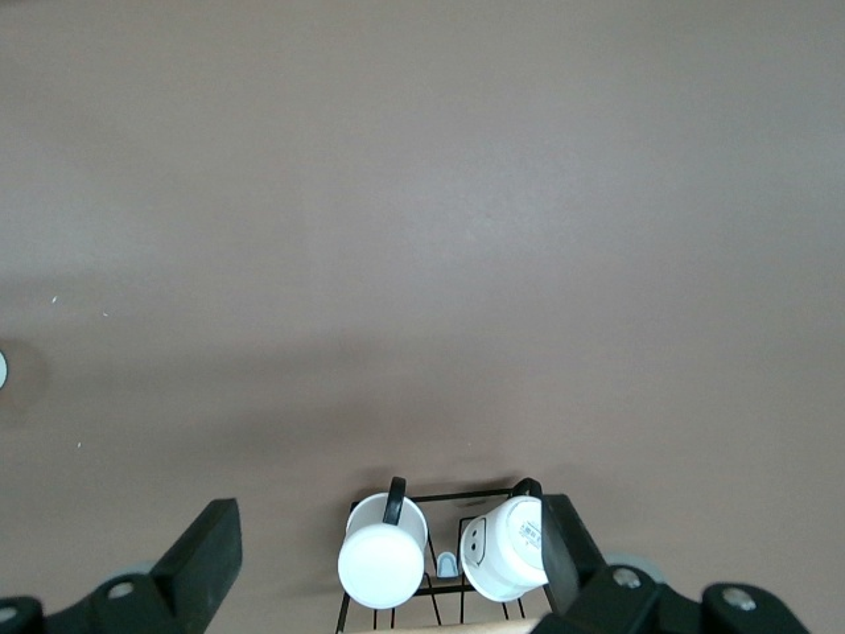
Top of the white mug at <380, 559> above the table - 15.3 cm
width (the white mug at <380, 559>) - 8.0 cm
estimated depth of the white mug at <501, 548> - 50.8 cm
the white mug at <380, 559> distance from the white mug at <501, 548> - 12.0 cm
